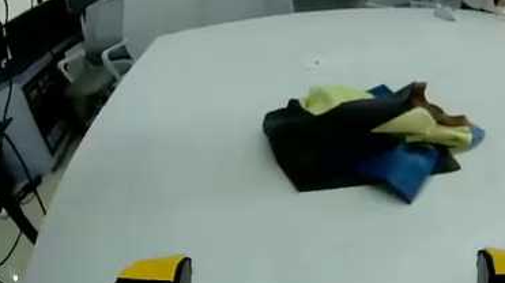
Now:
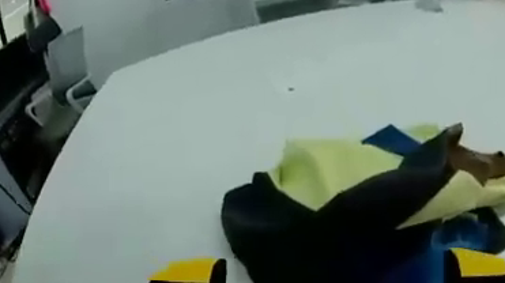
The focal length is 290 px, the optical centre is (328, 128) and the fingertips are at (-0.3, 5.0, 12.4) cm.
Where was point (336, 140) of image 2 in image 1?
[344, 86]
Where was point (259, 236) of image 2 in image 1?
[283, 126]
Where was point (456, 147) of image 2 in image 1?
[423, 99]
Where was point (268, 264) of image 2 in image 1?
[289, 146]
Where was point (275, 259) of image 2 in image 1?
[294, 142]
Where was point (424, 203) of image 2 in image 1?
[389, 118]
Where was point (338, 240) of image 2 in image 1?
[335, 132]
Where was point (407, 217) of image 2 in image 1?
[377, 125]
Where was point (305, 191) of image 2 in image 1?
[318, 108]
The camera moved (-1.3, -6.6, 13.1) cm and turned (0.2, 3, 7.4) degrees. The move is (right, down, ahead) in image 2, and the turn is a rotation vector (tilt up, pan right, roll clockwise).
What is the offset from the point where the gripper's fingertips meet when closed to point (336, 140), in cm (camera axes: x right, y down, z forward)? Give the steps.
Same point in image 1: (344, 86)
Lens distortion: small
Without the rotation = (344, 86) rotated by (-0.2, -3, -7.4) degrees = (323, 86)
Disparity in y = 86 - 140 = -54 px
Pixels from centre = 86 - 128 = -42 px
Depth = (focal length * move down - pixels from centre * move ahead) / disparity = (290 * (-6.6) - (-42) * 13.1) / (-54) = (-1914 - (-550.2)) / (-54) = -1363.8 / (-54) = 25.3 cm
Right of the camera = (x - centre x) * depth / focal length = (336 - 328) * 25.3 / 290 = 0.7 cm
Down from the camera = (y - centre y) * depth / focal length = (140 - 128) * 25.3 / 290 = 1.0 cm
Offset = (right, down, depth) - fingertips = (0.7, 1.0, 25.3) - (-0.3, 5.0, 12.4) = (1.0, -4.0, 12.9) cm
Would the fingertips close on that exact spot? no
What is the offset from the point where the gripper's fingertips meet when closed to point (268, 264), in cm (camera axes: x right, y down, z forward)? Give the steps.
Same point in image 1: (289, 146)
Lens distortion: too large to triangulate
Depth by eye: about 18.0 cm
Right of the camera: about -4.1 cm
Down from the camera: about 9.4 cm
Offset = (right, down, depth) - fingertips = (-4.1, 9.4, 18.0) - (-0.3, 5.0, 12.4) = (-3.8, 4.4, 5.6) cm
Would the fingertips close on that exact spot? no
